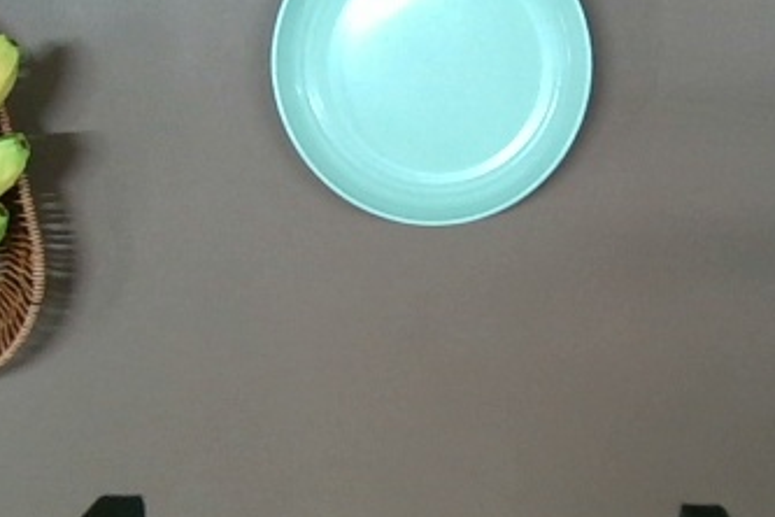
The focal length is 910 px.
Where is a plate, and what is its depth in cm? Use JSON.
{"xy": [429, 43], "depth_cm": 57.5}
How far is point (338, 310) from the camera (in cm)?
62.4
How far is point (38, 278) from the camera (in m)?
0.594
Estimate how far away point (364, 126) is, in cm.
58.8
